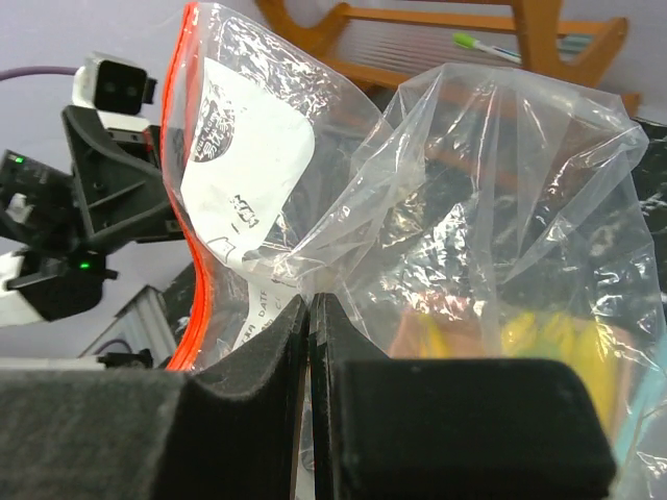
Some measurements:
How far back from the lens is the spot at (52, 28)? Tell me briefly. From the viewpoint of this photo, the spot at (52, 28) is 22.3 inches away.
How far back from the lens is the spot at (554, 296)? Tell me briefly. From the viewpoint of this photo, the spot at (554, 296) is 16.4 inches away.
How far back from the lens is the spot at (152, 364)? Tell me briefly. From the viewpoint of this photo, the spot at (152, 364) is 28.8 inches away.
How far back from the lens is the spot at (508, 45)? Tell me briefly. From the viewpoint of this photo, the spot at (508, 45) is 19.4 inches away.
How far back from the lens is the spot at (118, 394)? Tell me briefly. From the viewpoint of this photo, the spot at (118, 394) is 1.3 inches away.
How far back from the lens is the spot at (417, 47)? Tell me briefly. From the viewpoint of this photo, the spot at (417, 47) is 23.4 inches away.
